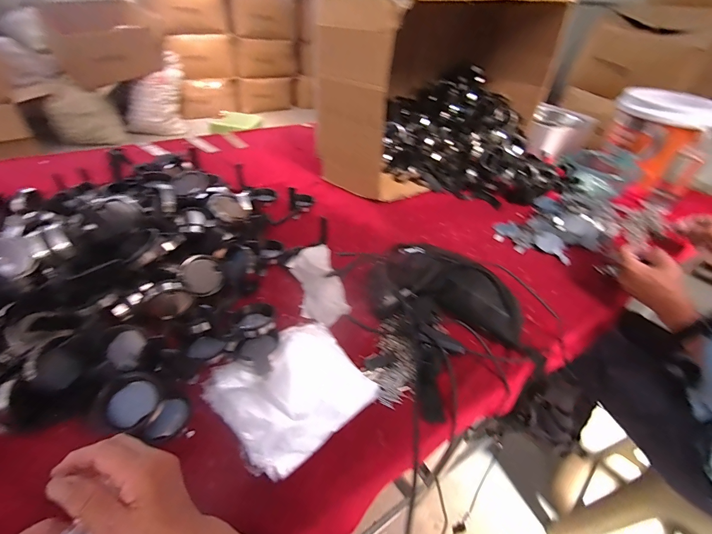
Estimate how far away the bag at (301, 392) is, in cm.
47.8
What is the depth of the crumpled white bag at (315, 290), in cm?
62.2
